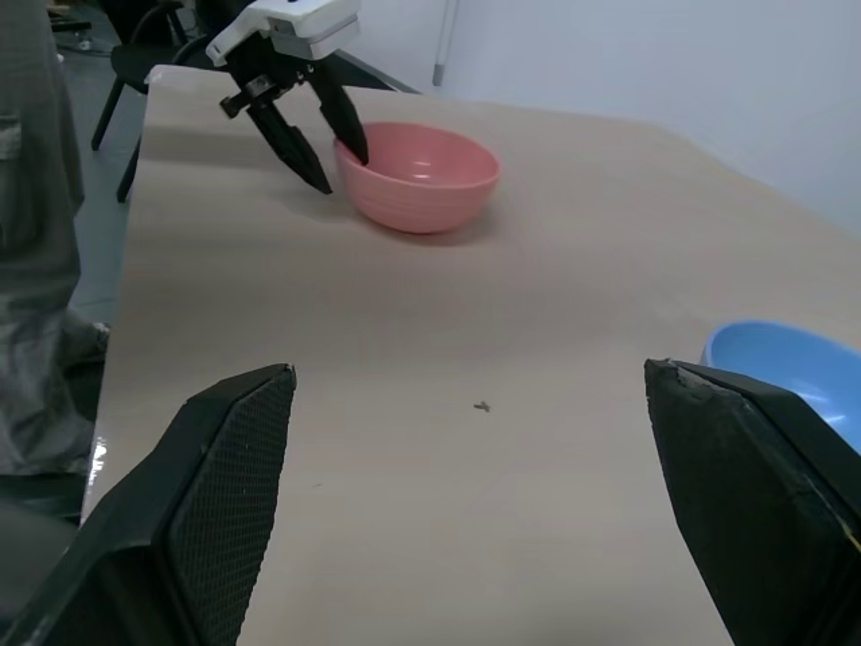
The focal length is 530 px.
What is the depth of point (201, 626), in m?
0.063
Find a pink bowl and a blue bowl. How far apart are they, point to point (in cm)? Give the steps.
Pink bowl: pixel (405, 201), depth ≈ 36.5 cm
Blue bowl: pixel (797, 360), depth ≈ 29.4 cm
Gap in the image plane ≈ 24.5 cm
Depth gap = 36.5 − 29.4 = 7.1 cm
Total distance = √(gap in the image plane² + depth gap²) = √(24.5² + 7.1²) = 25.5 cm
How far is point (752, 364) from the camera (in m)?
0.291
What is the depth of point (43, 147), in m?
0.675
